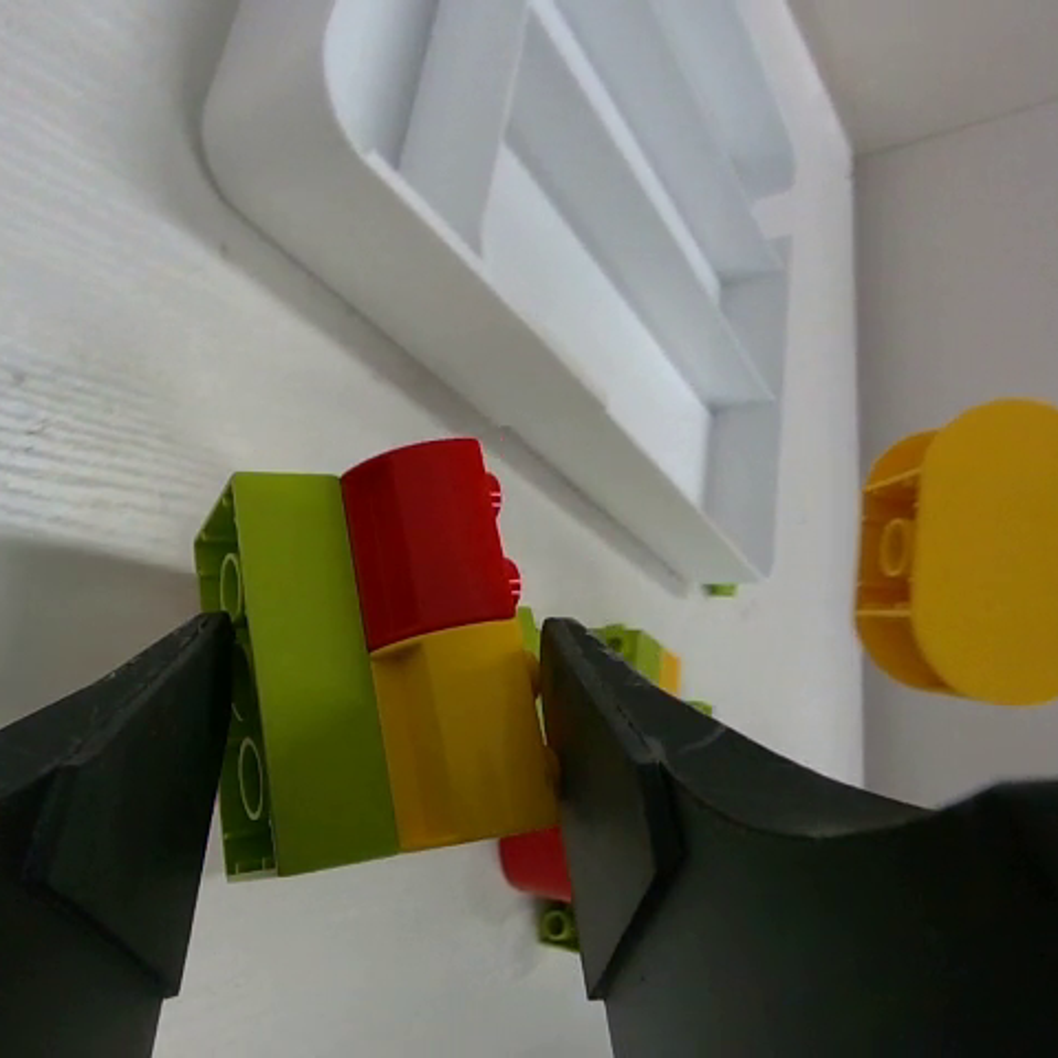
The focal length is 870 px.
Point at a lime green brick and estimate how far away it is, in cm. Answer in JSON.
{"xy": [270, 545], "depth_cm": 13.9}
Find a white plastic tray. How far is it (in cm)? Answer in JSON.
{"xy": [525, 181], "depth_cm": 31.1}
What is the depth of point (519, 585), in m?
0.145
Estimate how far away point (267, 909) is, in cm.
20.7
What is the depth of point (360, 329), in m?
0.243
